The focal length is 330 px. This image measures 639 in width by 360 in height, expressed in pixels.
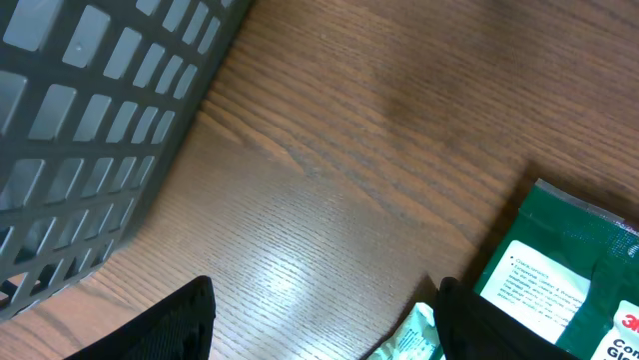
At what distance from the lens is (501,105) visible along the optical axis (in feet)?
0.81

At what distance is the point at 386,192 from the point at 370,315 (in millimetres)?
103

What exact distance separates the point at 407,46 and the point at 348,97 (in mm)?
61

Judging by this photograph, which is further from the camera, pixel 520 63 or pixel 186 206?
pixel 186 206

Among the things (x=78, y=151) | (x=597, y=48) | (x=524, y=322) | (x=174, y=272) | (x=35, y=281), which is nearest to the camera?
(x=78, y=151)

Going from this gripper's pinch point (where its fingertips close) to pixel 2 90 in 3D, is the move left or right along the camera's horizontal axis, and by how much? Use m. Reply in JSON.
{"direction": "left", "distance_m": 0.115}

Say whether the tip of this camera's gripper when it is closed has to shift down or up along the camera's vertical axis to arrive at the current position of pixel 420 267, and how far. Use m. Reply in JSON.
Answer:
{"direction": "down", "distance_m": 0.037}

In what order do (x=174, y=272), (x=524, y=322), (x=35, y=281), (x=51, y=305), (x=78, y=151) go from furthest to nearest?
(x=51, y=305)
(x=174, y=272)
(x=524, y=322)
(x=35, y=281)
(x=78, y=151)

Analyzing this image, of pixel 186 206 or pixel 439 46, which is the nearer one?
pixel 439 46

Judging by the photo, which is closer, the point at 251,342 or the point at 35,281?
the point at 35,281

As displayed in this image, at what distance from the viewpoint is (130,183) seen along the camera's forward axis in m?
0.23

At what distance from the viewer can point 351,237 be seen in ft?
0.88

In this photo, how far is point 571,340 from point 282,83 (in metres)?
0.27

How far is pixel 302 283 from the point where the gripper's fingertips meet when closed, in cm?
19.0

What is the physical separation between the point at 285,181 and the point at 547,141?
20.7 cm

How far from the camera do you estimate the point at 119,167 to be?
207mm

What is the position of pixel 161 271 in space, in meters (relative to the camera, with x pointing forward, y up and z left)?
(0.297, -0.084, 0.148)

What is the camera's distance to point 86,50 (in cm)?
14.0

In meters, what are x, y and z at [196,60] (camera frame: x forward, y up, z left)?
(0.227, 0.084, 0.088)

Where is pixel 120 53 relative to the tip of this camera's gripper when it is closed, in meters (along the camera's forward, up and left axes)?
(0.063, 0.096, 0.099)

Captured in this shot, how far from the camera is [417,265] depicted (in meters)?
0.26

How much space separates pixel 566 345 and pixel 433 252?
9.8 centimetres

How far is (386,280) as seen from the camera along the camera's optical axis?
266 mm

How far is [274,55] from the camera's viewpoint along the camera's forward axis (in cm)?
27.4

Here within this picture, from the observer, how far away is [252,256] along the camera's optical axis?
0.929ft

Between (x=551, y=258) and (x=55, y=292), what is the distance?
1.100 ft

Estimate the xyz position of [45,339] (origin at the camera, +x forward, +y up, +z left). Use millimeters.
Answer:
(318, -157, 274)
